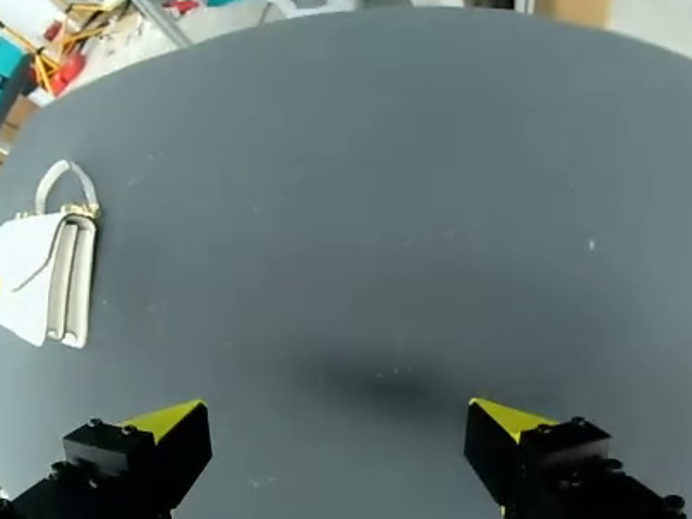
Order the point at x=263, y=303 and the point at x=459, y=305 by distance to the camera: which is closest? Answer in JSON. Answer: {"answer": "point at x=459, y=305"}
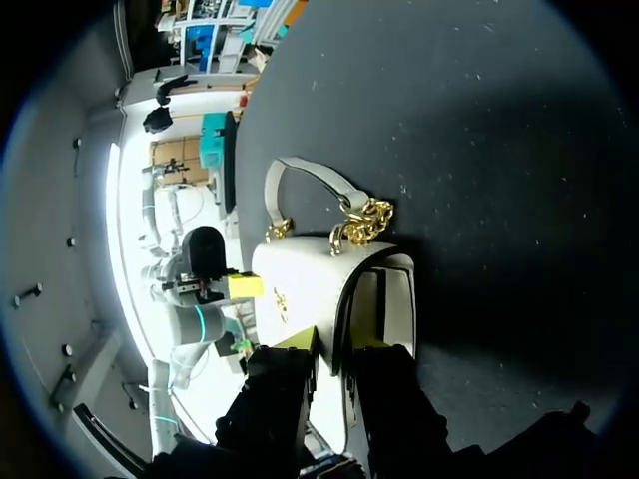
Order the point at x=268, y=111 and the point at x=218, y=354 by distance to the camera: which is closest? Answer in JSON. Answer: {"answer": "point at x=268, y=111"}
